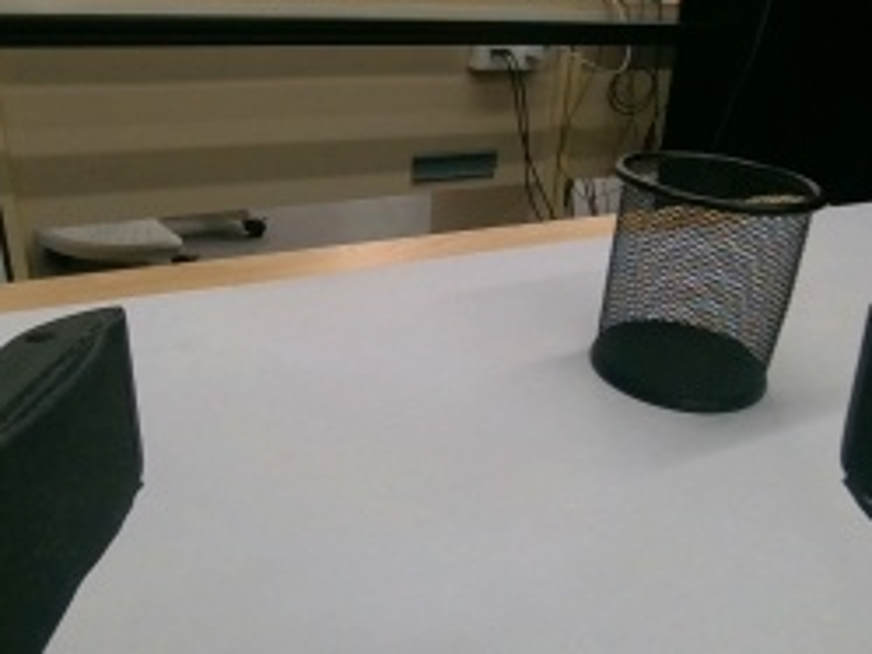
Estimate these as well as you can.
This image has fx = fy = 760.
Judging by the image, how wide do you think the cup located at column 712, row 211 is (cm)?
About 7.8 centimeters.
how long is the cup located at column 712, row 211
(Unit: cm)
I'd say 12.4 centimeters.
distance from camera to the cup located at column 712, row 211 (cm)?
I'd say 30.4 centimeters.
